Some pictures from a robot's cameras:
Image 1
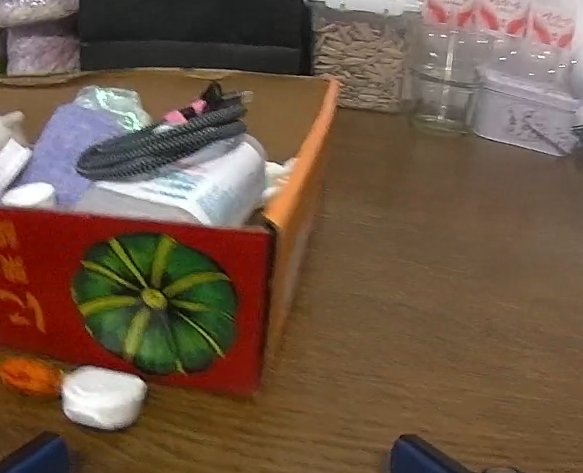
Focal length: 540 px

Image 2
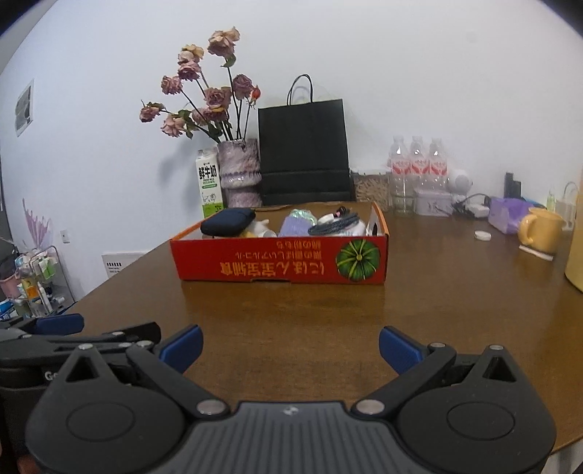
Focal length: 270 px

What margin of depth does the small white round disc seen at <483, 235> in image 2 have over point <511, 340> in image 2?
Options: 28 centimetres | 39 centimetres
28 centimetres
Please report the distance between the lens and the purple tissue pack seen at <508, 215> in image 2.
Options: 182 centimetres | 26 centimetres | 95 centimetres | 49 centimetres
49 centimetres
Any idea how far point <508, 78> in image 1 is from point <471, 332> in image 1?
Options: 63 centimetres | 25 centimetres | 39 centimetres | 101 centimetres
39 centimetres
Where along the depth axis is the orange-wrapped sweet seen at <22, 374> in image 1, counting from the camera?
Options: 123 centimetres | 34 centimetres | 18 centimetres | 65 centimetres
18 centimetres
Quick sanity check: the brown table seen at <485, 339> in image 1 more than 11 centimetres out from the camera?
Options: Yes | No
Yes
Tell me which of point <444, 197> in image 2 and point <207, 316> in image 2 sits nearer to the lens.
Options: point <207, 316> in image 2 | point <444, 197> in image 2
point <207, 316> in image 2
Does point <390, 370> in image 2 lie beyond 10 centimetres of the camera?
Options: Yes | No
Yes
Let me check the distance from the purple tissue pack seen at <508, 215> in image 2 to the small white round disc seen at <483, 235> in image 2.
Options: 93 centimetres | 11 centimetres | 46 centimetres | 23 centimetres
11 centimetres
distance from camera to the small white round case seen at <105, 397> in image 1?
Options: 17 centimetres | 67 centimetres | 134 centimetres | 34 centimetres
17 centimetres
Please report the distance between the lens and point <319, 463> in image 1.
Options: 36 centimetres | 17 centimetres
17 centimetres
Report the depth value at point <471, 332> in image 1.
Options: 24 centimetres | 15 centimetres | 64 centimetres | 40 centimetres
24 centimetres
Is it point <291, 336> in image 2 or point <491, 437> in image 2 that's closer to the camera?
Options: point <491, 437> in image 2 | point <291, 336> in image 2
point <491, 437> in image 2
